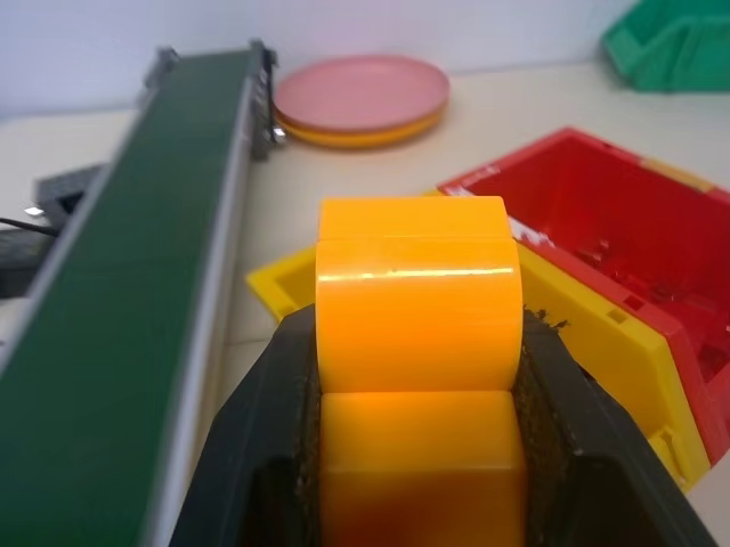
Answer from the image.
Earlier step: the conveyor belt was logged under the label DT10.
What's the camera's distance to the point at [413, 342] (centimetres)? Roughly 7.5 centimeters.
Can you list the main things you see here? Conveyor belt, plates, colored bins, gripper with orange fingers
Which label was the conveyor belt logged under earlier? The conveyor belt was logged under the label DT10.
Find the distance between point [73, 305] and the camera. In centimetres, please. Roughly 21.9 centimeters.
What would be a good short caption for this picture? Robot gripper beside a conveyor and colorful bins
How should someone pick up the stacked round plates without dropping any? Hold the stack level with both hands
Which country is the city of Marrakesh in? Morocco
